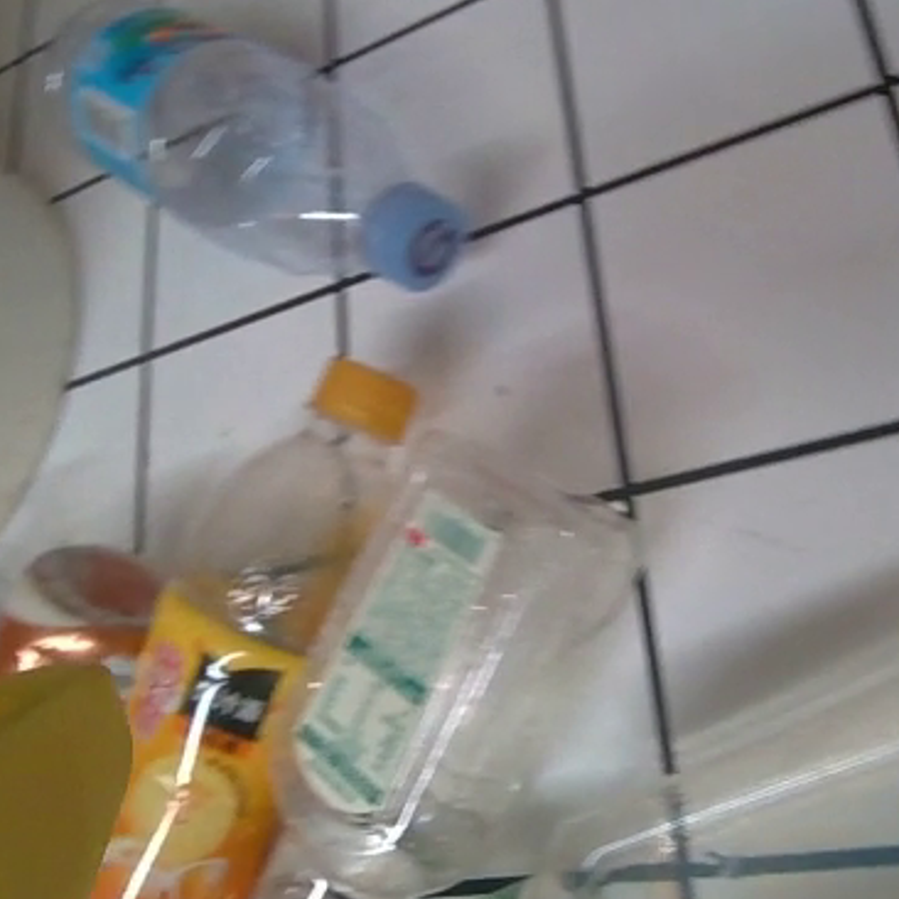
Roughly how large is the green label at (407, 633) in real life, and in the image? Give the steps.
Physical size ≈ 7.6 cm
Opposite edges: (324, 797), (467, 517)
Apparent size = √((467 - 324)² + (797 - 517)²) = 314 px
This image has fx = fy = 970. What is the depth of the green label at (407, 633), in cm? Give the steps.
Distance from the camera = focal length · physical size / apparent size = 970 · 7.6 / 314 = 23.5 cm
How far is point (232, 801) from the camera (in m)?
0.260
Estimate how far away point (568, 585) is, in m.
0.247
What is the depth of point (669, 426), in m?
0.283
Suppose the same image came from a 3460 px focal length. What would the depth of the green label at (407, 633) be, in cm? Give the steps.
Distance from the camera = focal length · physical size / apparent size = 3460 · 7.6 / 314 = 83.7 cm
